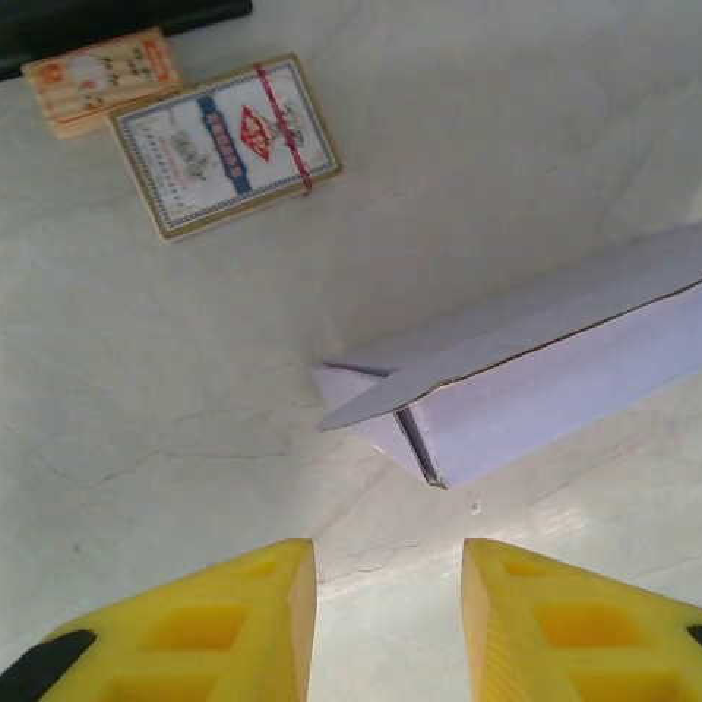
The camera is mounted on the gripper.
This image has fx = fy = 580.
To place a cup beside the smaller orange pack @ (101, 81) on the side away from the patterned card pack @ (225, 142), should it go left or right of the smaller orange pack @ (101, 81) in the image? Left.
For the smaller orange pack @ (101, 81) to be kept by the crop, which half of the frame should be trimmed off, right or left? Right.
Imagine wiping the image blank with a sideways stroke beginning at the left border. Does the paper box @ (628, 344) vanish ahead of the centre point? No.
